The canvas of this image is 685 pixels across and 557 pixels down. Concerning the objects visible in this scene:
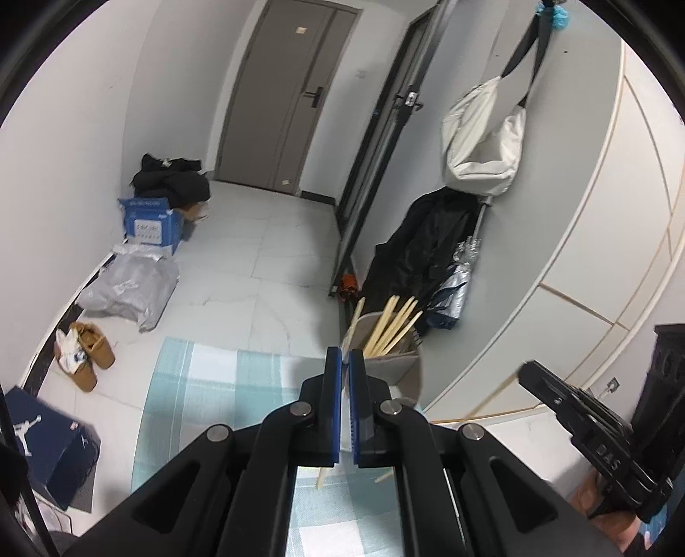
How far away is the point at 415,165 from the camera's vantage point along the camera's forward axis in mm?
939

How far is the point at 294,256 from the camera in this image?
152.9 centimetres

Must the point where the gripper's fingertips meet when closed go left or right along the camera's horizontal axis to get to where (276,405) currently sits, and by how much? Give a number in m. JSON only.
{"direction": "left", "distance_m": 0.094}

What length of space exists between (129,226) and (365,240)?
1234 mm

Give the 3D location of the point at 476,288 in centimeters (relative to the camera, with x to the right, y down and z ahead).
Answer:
(31.6, -1.0, 56.2)

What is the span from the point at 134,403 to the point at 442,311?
2.991ft

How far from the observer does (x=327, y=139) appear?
83.06 inches

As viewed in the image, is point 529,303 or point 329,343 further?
point 329,343

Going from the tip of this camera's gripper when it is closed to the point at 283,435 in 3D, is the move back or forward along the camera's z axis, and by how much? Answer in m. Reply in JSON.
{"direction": "back", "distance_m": 0.066}

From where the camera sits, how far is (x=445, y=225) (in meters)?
0.542

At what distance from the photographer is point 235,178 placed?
224.0 centimetres

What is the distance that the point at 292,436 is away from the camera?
6.6 centimetres

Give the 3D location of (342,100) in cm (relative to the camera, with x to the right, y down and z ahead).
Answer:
(1.0, -170.7, 188.4)

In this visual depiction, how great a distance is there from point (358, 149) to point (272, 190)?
931 mm

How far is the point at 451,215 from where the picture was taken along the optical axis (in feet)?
1.778

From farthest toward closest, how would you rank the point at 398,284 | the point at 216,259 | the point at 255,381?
1. the point at 216,259
2. the point at 398,284
3. the point at 255,381

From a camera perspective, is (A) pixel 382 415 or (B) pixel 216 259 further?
(B) pixel 216 259

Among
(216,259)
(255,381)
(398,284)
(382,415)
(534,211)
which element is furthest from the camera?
(216,259)

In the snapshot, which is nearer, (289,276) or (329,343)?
(329,343)

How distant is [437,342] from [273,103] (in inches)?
91.64

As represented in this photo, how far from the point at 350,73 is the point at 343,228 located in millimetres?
1456

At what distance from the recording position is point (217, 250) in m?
1.325

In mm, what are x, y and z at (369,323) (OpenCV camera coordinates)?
(32, 34, 300)

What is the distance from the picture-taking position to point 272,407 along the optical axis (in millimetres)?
348

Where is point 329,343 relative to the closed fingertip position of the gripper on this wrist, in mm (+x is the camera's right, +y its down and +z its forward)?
(-48, 174, 943)

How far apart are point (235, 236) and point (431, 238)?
4.245 feet

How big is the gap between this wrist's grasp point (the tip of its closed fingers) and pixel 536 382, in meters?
0.133
